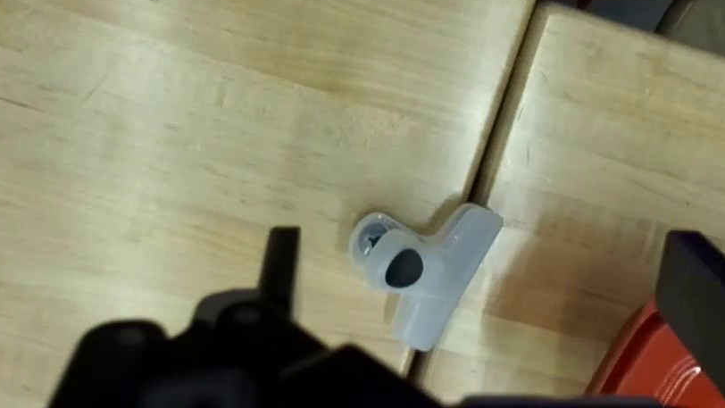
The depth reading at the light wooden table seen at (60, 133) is 34.9 centimetres.
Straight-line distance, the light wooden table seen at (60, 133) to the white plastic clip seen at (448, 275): 22.0 centimetres.
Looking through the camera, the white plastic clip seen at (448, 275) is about 34.5 centimetres away.
